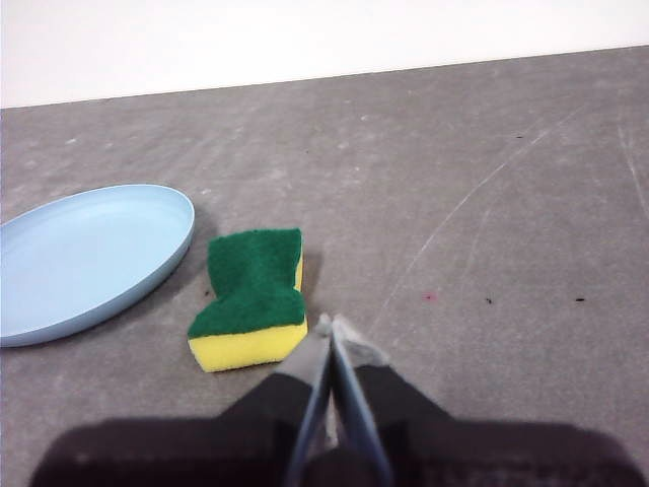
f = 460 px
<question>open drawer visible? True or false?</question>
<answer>false</answer>
<question>How far to the left or right of where the gripper is pointing is the sponge near x=250, y=296? Reply in plain English.</question>
<answer>For the sponge near x=250, y=296: 1.9 in to the left.</answer>
<question>Tell me whether the plate near x=86, y=257 sits left of the fingers. True or false?</question>
<answer>true</answer>
